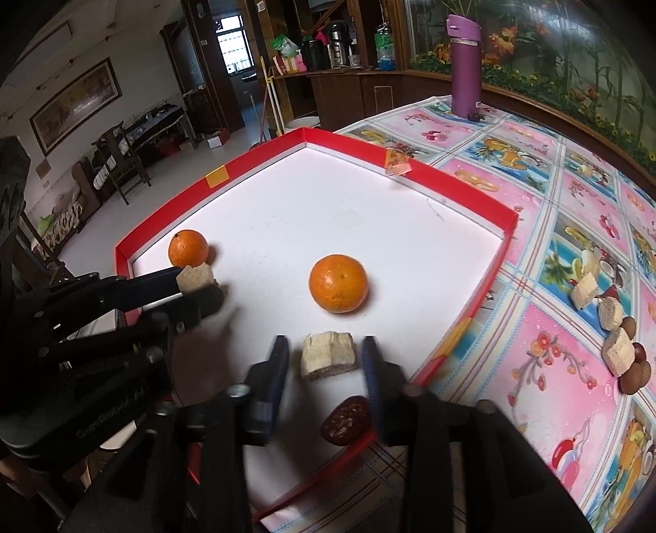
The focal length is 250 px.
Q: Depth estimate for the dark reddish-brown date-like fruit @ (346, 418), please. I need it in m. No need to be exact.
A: 0.10 m.
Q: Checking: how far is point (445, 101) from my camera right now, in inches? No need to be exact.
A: 16 in.
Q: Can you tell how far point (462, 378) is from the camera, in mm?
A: 116 mm.
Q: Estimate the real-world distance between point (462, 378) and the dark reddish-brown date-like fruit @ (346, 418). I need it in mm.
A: 69 mm.
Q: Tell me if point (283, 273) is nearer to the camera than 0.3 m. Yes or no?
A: Yes.
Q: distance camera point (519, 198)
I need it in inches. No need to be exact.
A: 8 in.
